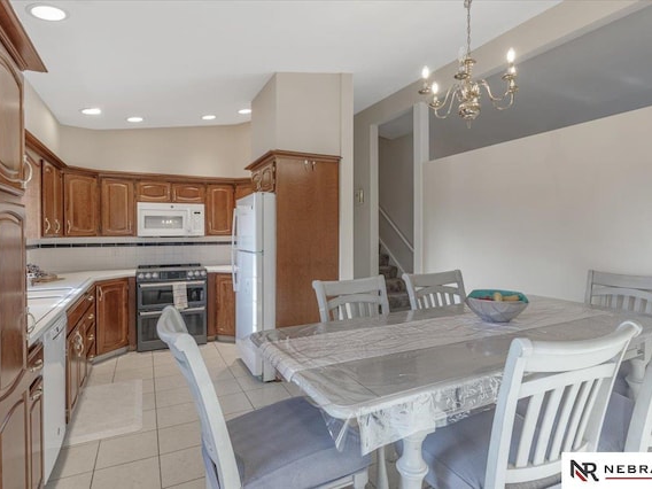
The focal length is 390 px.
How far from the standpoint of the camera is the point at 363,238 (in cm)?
520

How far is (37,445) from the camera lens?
1.75 metres

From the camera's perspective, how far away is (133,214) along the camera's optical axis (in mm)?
4647

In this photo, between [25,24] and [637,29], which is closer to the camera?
[25,24]

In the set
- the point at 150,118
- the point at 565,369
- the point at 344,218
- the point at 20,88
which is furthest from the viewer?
the point at 150,118

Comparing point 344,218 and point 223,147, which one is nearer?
point 344,218

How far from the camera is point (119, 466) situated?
7.40 ft

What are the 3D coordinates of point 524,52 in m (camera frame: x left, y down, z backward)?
(-1.60, -1.55, -3.09)

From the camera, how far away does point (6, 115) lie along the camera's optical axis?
1340mm

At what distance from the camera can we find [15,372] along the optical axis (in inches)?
55.6

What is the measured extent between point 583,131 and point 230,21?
2.61 metres

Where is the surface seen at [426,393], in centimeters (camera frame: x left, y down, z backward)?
(-30, 45, -117)

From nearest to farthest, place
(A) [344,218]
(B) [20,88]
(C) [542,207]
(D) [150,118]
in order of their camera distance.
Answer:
(B) [20,88], (C) [542,207], (A) [344,218], (D) [150,118]

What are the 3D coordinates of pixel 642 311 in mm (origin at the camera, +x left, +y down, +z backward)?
(-1862, 395, -2236)

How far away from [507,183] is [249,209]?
7.44 ft

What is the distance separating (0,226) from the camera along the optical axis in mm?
1272

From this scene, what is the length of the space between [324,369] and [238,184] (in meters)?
4.10

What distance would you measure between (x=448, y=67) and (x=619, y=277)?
8.26 ft

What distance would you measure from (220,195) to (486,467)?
450 cm

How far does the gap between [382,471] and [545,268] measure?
7.12 feet

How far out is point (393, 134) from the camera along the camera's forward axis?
6.27 meters

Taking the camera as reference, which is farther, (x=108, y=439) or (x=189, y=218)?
(x=189, y=218)

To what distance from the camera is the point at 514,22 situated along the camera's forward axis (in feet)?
10.1
